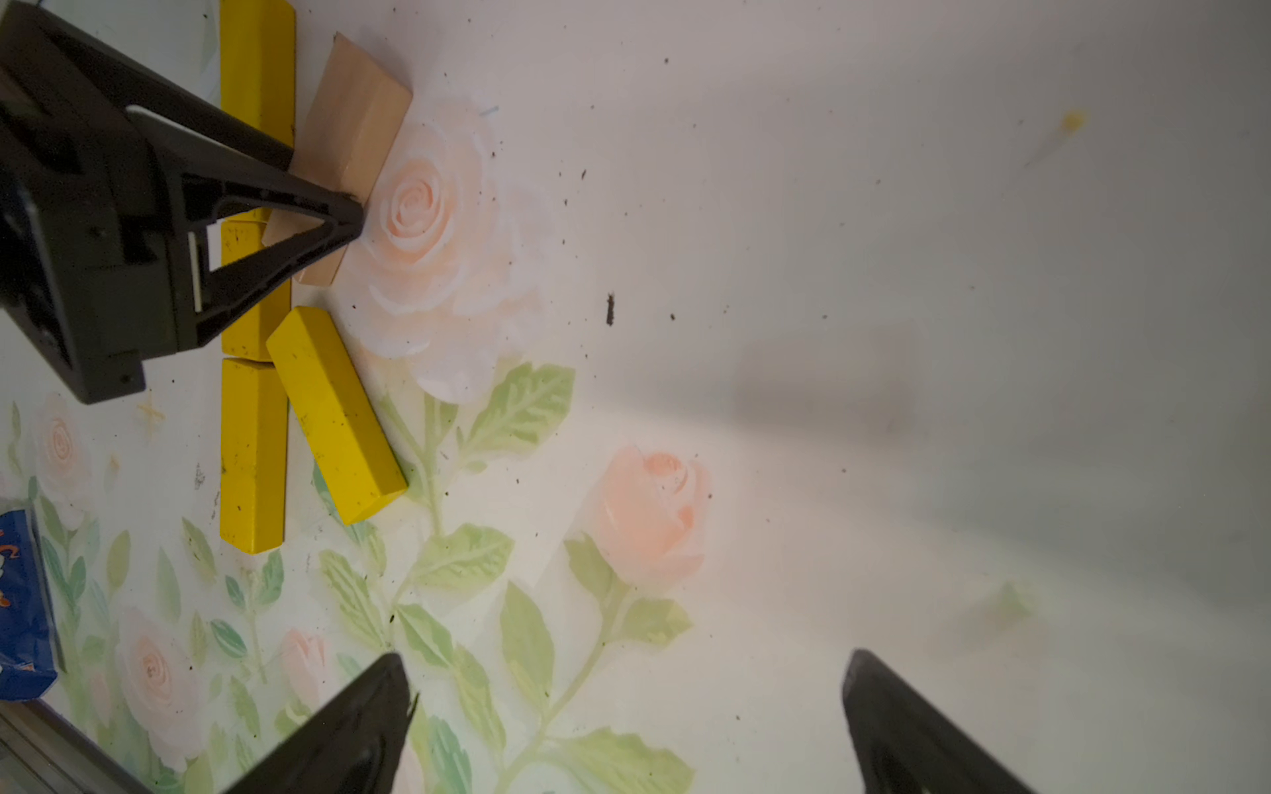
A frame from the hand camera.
the shorter yellow block at column 341, row 428 breadth: 1.4 inches
est. length of the shorter yellow block at column 341, row 428: 3.7 inches
distance from camera to the tan wooden block at column 346, row 133: 7.4 inches
